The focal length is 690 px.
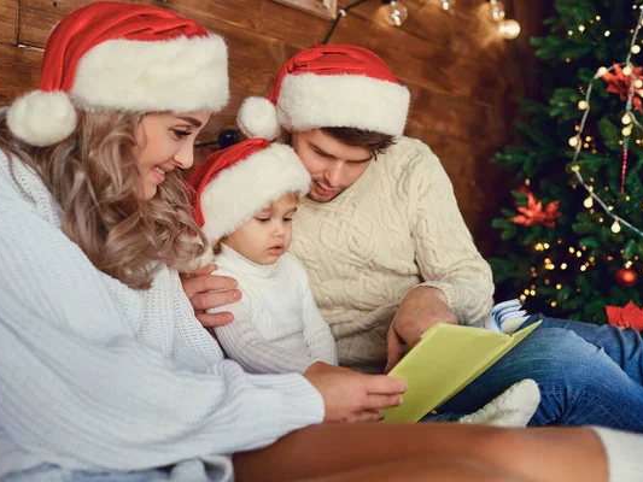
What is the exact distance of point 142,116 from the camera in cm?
125

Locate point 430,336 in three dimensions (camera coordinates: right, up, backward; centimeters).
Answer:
(18, -16, -118)

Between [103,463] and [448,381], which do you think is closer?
[103,463]

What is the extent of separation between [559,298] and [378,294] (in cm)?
130

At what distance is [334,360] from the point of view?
5.90 ft

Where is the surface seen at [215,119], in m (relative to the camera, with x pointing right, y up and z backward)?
(-0.34, 0.38, -2.20)

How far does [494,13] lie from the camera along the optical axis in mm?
3257

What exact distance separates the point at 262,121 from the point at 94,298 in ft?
2.61

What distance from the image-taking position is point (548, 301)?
302cm

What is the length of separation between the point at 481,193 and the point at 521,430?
2764 mm

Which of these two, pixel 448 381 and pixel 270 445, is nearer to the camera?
pixel 270 445

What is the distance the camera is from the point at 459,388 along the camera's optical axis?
1472 millimetres

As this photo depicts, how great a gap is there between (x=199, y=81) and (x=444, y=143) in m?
2.24

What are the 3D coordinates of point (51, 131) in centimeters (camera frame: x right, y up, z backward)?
(-45, 18, -116)

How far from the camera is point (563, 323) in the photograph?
2.09 metres

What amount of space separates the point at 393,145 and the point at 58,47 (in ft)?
3.45

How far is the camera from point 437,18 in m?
3.23

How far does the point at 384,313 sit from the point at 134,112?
0.95 m

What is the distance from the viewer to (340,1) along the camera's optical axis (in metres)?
2.70

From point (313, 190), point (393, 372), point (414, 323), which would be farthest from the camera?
point (313, 190)

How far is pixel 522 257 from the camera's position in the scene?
3206 millimetres

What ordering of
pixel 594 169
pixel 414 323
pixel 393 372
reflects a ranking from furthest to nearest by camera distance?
pixel 594 169 > pixel 414 323 > pixel 393 372

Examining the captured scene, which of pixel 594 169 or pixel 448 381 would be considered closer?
pixel 448 381
